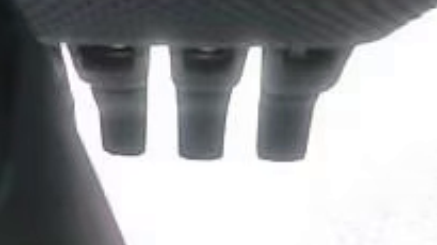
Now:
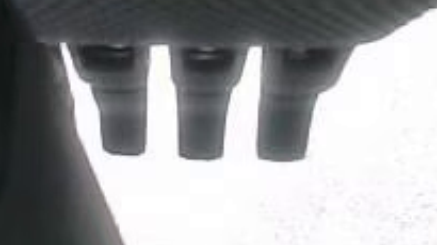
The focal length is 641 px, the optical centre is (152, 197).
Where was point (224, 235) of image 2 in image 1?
[287, 238]
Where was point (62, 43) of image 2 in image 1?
on the gripper
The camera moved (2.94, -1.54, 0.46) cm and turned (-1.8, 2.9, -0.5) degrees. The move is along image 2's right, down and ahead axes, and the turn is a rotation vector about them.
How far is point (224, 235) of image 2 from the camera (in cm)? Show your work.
Match in image 1: (287, 238)
Lens distortion: small
With the camera's turn undone = (287, 238) rotated by (1.8, -2.9, 0.5) degrees = (253, 219)
Shift in x = 253 - 224 = 29 px
Pixels from centre = 253 - 152 = 101 px
Depth = (focal length * move right - pixels from centre * move ahead) / shift = (641 * 2.94 - 101 * 0.46) / 29 = (1884.54 - 46.46) / 29 = 1838.08 / 29 = 63.4 cm
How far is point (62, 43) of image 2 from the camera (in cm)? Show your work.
Match in image 1: it moves with the camera, so can't triangulate
Depth by eye ~ 7.4 cm
